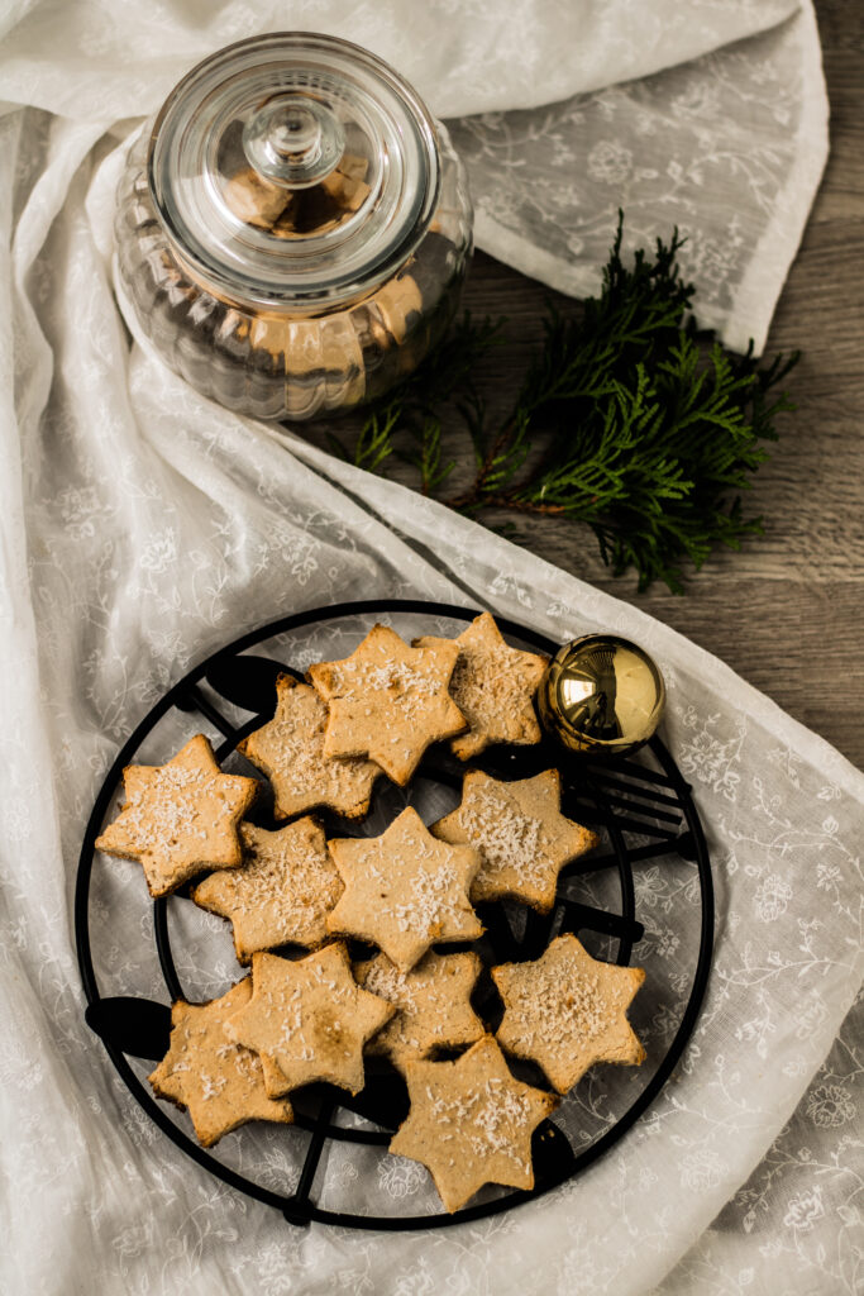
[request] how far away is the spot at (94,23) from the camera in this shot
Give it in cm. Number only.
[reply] 61.7
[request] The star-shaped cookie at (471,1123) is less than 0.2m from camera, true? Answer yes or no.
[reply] No
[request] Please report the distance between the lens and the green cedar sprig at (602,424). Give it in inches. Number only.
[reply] 25.3
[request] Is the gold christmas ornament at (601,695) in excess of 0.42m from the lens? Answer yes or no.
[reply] Yes
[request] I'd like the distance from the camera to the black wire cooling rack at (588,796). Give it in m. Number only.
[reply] 0.601
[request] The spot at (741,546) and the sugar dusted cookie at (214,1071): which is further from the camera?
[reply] spot at (741,546)
